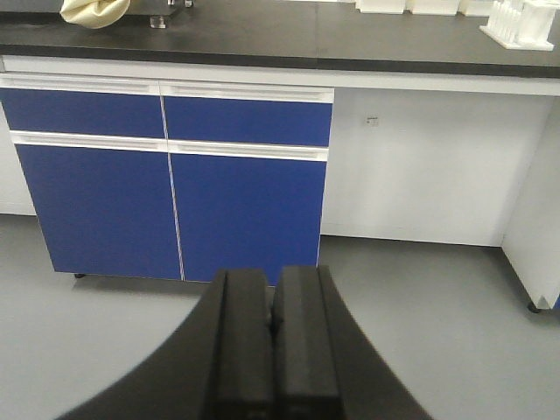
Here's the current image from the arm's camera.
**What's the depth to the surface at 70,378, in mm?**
1097mm.

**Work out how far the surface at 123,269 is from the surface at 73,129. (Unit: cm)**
44.2cm.

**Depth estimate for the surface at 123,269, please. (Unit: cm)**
128.3cm.

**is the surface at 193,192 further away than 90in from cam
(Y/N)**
N.

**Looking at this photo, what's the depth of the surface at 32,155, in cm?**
111.1cm.

